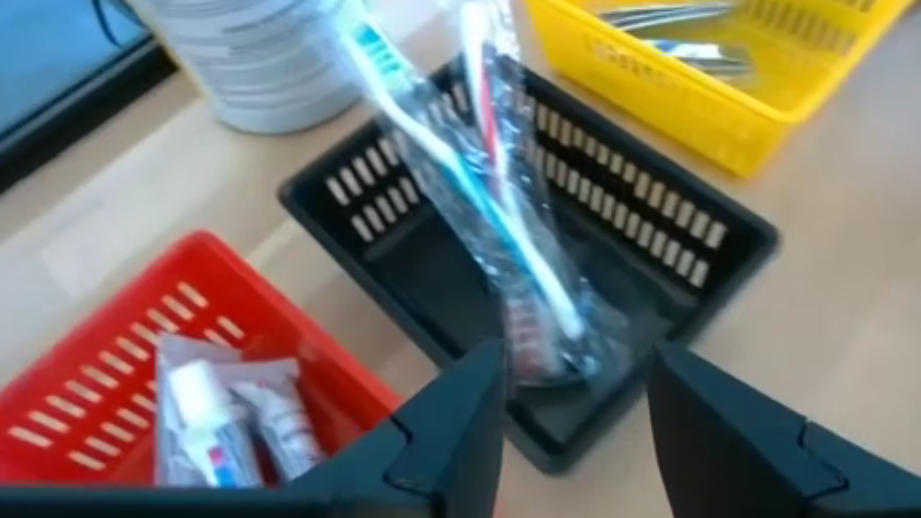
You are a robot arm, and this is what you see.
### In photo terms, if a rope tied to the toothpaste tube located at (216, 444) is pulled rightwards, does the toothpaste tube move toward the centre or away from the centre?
toward the centre

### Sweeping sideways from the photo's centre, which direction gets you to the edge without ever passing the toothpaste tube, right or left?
right

